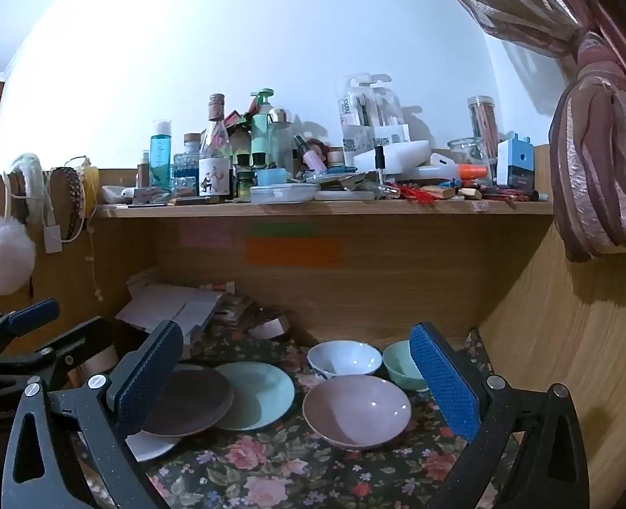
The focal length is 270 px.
**From this vantage point, how far off is point (516, 309)? Use a full sentence.**
The camera sees point (516, 309) at a depth of 13.8 inches.

**what depth is point (145, 446) at
Use a full sentence.**
From where the picture was taken, point (145, 446) is about 10.4 inches away.

**Depth ordering question: point (323, 407) in front of point (261, 34) relative to the camera? Reply YES or NO.**
YES

**I'm trying to figure out how much farther back point (75, 139) is than point (256, 336). Any idea? Use a full sentence.**
The range offset of point (75, 139) beyond point (256, 336) is 3.5 inches.

**depth of point (387, 398)
Use a full sentence.**
From the look of it, point (387, 398) is 14.8 inches from the camera.

